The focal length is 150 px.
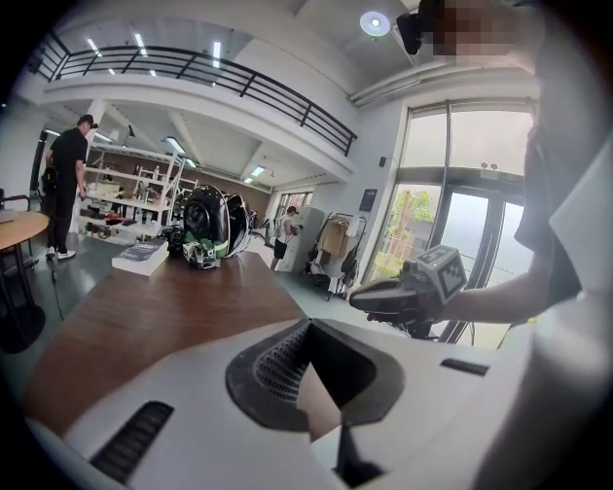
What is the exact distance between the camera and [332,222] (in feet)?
9.468

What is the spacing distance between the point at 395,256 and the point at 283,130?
3.115 m

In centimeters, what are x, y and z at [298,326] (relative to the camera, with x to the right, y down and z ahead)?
(-0.6, 5.7, 9.5)

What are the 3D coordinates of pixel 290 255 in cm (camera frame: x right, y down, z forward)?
(-41.1, 26.3, 373.1)

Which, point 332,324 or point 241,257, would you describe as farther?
point 241,257

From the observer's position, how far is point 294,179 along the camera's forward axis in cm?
510.6

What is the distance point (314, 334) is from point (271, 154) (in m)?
4.254

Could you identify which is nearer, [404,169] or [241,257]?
[241,257]

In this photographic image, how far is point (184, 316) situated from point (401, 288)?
558mm

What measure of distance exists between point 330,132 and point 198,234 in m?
3.642

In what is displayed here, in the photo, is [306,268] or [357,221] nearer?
[357,221]

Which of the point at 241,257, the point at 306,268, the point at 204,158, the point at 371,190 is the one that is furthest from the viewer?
the point at 204,158

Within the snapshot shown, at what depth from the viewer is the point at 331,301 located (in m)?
2.501

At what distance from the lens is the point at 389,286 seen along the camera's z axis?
0.814 feet

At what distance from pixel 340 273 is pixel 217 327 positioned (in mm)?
2456

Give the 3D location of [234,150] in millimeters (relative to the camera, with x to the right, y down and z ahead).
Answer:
(-2071, -2754, 3579)

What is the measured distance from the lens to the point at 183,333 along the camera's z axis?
0.935 ft

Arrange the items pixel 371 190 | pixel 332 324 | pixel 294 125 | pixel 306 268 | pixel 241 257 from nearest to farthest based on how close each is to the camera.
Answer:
pixel 332 324
pixel 241 257
pixel 294 125
pixel 371 190
pixel 306 268

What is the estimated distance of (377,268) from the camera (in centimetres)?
273.5

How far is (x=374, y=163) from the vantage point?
8.962ft

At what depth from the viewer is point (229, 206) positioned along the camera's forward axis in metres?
0.922

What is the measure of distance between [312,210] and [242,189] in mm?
4012

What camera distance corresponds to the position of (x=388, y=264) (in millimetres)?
2547
